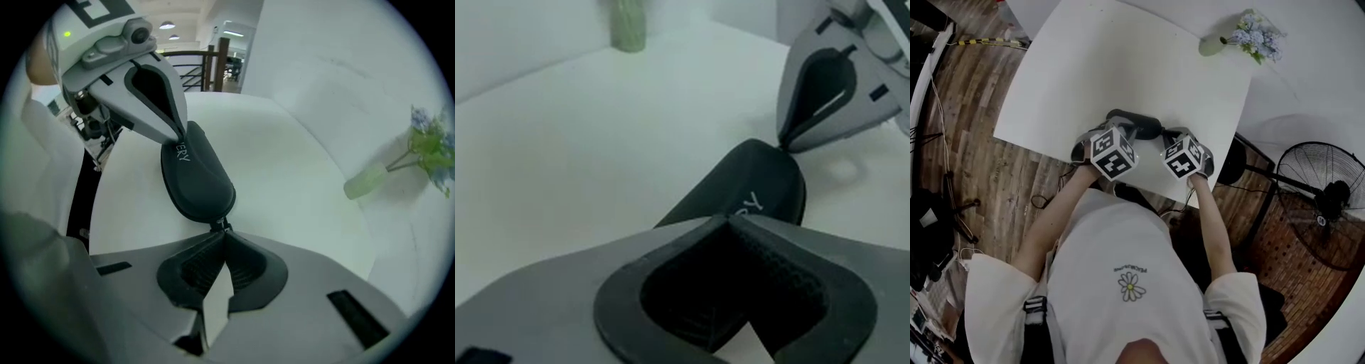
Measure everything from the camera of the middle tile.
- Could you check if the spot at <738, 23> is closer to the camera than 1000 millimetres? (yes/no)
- Yes
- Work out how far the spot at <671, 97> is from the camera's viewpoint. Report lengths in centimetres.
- 29.1 centimetres
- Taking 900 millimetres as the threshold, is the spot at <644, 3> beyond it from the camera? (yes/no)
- No
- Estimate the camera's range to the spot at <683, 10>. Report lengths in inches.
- 16.8 inches
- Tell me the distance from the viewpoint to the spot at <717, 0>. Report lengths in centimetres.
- 45.2 centimetres
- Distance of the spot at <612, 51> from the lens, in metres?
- 0.389 metres
